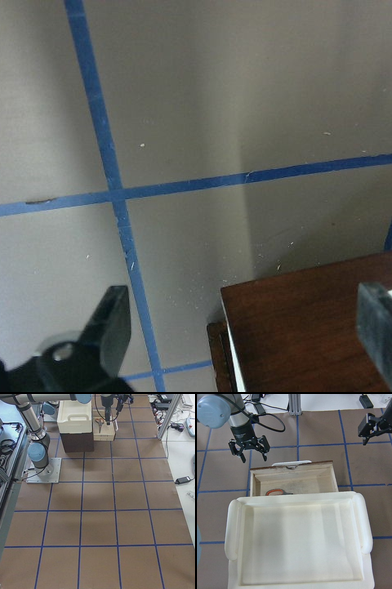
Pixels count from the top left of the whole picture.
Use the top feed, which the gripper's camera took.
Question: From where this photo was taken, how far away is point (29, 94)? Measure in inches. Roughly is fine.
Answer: 9 inches.

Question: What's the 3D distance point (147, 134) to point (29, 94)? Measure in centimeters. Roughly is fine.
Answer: 7 centimeters.

